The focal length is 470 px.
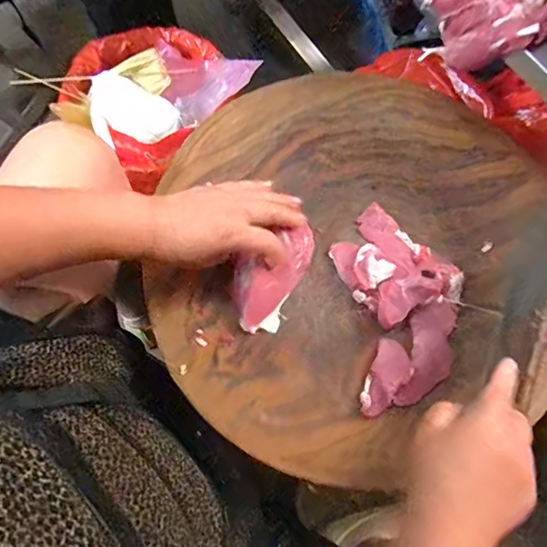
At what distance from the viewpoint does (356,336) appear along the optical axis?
0.485 metres

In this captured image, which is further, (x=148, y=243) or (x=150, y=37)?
(x=150, y=37)

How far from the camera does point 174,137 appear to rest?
2.133ft

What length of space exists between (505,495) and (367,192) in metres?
0.329

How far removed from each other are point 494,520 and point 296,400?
19.4 centimetres

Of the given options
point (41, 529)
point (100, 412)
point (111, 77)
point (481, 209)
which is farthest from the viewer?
point (111, 77)

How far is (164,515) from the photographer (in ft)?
1.154

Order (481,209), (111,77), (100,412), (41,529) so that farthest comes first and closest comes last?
(111,77) > (481,209) > (100,412) > (41,529)

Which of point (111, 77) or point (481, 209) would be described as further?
point (111, 77)

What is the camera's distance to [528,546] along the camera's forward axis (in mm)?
587

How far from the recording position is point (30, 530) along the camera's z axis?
0.228m

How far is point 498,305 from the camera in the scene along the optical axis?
1.609 feet

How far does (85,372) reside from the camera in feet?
1.470

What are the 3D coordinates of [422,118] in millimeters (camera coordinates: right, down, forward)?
(173, -181, 553)

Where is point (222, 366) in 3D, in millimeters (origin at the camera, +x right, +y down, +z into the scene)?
(-50, 92, 467)

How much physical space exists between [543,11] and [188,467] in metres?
0.518

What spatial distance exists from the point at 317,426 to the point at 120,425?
0.178 m

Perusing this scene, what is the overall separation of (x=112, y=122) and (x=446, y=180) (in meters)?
0.510

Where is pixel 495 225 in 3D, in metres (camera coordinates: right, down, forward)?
(0.244, -0.052, 0.522)

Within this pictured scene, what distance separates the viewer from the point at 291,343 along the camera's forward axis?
0.485 m

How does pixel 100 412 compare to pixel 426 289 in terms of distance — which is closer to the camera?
pixel 100 412

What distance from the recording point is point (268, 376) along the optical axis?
1.543ft

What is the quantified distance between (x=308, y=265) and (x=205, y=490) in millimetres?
239
